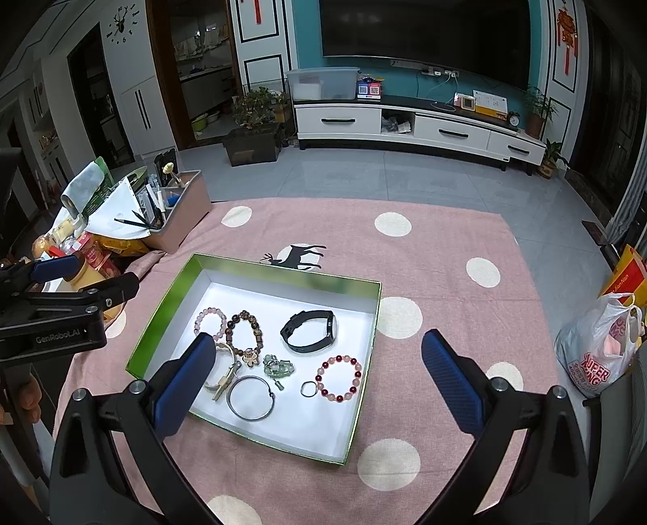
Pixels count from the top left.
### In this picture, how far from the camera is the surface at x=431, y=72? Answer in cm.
133.0 centimetres

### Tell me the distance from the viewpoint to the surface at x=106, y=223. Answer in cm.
40.2 centimetres

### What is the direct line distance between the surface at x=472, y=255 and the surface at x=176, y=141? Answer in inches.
112.0 inches

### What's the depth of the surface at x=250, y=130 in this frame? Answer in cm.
163.5 centimetres

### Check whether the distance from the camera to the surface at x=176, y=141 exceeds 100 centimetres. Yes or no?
yes

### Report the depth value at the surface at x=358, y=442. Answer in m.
0.228 metres

